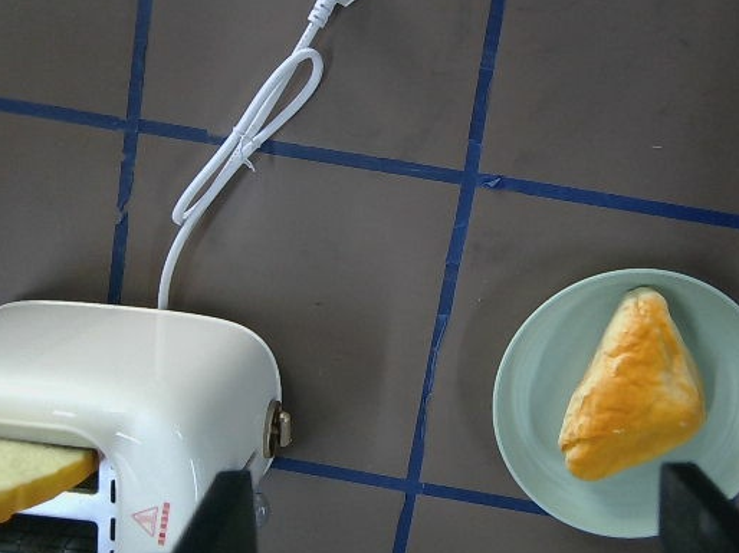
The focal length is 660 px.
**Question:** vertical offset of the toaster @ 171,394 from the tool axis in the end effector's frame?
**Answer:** 4.5 cm down.

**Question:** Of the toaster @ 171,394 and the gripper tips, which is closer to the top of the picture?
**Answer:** The toaster @ 171,394.

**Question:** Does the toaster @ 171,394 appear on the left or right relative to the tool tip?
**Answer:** left

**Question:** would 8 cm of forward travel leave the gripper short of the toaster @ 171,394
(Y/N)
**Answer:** Y.

